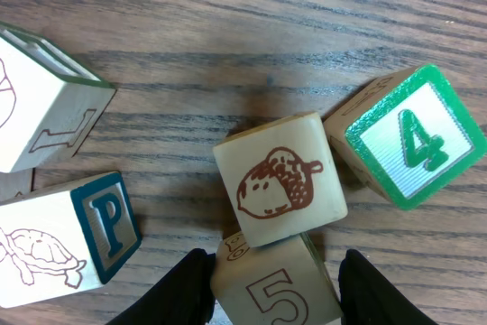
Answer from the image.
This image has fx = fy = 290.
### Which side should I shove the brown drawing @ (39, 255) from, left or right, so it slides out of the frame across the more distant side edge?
Left

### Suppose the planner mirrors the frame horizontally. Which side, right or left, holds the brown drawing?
Right

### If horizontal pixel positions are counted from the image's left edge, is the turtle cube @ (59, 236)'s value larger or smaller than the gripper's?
Smaller

